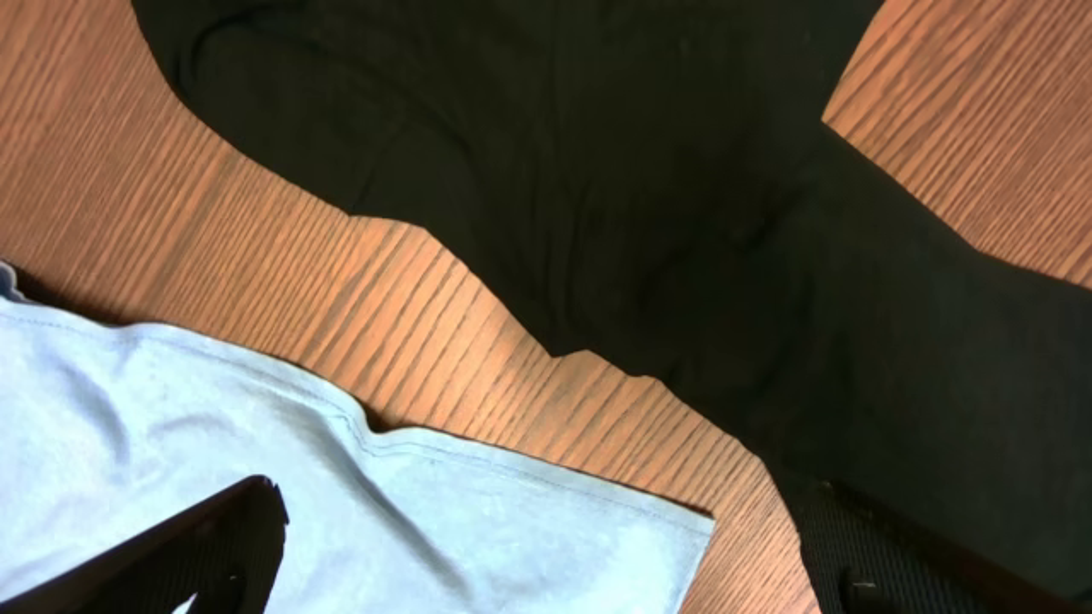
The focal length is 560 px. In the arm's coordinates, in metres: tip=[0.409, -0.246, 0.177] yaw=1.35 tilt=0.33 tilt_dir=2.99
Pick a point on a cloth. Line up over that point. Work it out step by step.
Cloth: pixel (441, 526)
Where the gripper would land: (551, 338)
Error right in the image ≈ -0.057 m
Error up in the image ≈ -0.100 m
Image right, in the arm's axes = (cos(yaw), sin(yaw)) = (cos(1.35), sin(1.35)) = (0.219, 0.976)
Image up, in the arm's axes = (-sin(yaw), cos(yaw)) = (-0.976, 0.219)
Move = error right * image right + error up * image up = -0.057 * (0.219, 0.976) + (-0.100) * (-0.976, 0.219) = (0.085, -0.078) m
New position = tip + move = (0.409, -0.246) + (0.085, -0.078) = (0.494, -0.324) m
Length of the move = sqrt(0.085^2 + (-0.078)^2) = 0.115 m
Lined up already (within 0.02 m)? 0.115 >= 0.02, so no
